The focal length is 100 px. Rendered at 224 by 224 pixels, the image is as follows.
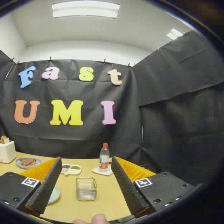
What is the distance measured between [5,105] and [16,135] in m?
0.44

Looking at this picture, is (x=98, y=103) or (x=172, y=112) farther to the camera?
(x=98, y=103)

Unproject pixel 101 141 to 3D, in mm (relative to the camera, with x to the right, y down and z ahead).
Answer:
(-103, 355, 1003)

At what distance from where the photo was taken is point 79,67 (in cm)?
118.0

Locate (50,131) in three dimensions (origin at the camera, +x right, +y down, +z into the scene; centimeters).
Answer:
(-59.5, 22.4, 84.1)

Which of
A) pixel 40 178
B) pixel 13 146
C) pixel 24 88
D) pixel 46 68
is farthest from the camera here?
pixel 46 68

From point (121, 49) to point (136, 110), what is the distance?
5.869 ft

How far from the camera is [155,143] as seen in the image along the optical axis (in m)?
0.93

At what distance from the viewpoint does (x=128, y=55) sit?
6.176 ft

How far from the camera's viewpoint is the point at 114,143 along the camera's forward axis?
41.30 inches

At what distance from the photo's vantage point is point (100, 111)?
1090 millimetres

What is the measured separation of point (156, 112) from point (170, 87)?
13.09 inches

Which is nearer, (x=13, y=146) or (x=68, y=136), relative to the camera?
(x=13, y=146)

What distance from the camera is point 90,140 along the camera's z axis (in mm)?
963

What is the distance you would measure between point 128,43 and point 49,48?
6.488ft

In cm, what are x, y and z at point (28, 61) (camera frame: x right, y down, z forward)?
(-131.7, -103.1, 101.0)

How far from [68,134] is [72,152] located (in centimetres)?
21.4

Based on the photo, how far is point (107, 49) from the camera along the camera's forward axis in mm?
1760

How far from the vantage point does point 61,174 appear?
41.0 cm

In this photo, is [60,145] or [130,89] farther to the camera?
[130,89]

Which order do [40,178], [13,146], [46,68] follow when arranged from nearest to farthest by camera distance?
[40,178] < [13,146] < [46,68]

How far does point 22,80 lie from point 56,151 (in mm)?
1091

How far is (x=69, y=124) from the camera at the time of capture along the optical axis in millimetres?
936
